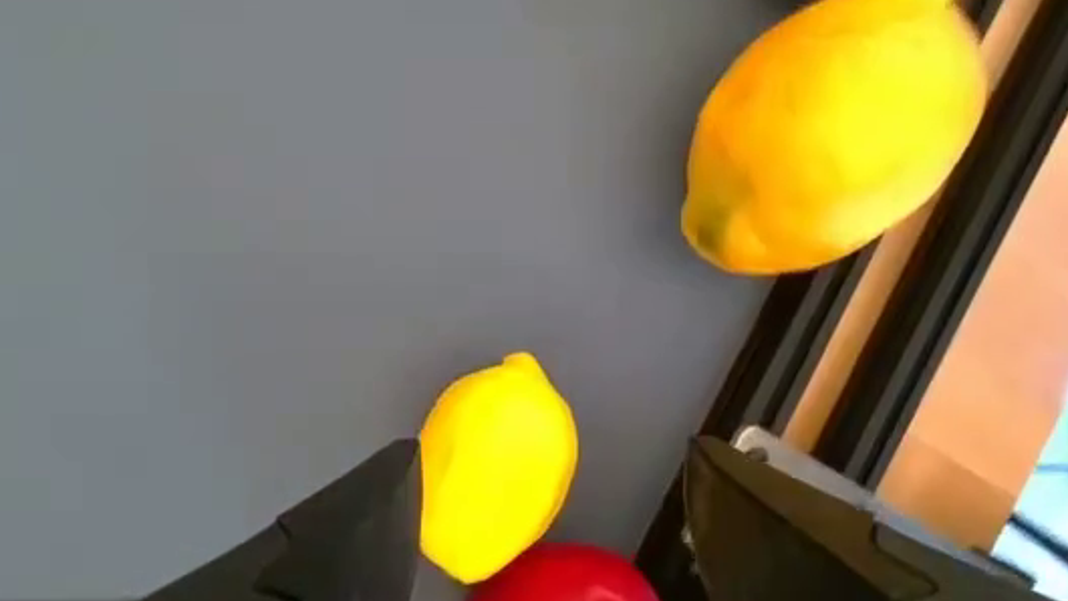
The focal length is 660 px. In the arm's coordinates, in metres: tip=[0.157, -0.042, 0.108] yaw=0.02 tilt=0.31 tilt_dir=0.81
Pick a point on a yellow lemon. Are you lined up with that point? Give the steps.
Yellow lemon: at (498, 434)
Spot straight below the gripper: (454, 359)
Offset right in the picture ≈ 0.007 m
Offset up in the picture ≈ -0.016 m
Picture right, in the arm's axes = (cos(yaw), sin(yaw)) = (cos(0.02), sin(0.02)) = (1.000, 0.020)
Picture up, in the arm's axes = (-sin(yaw), cos(yaw)) = (-0.020, 1.000)
Move = offset right × picture right + offset up × picture up = 0.007 × (1.000, 0.020) + (-0.016) × (-0.020, 1.000) = (0.007, -0.016) m
Goal = tip + move = (0.157, -0.042) + (0.007, -0.016) = (0.164, -0.058) m
Distance to move = √(0.007² + (-0.016)²) = 0.017 m
Lined up (within 0.02 m)? 0.017 < 0.02, so yes
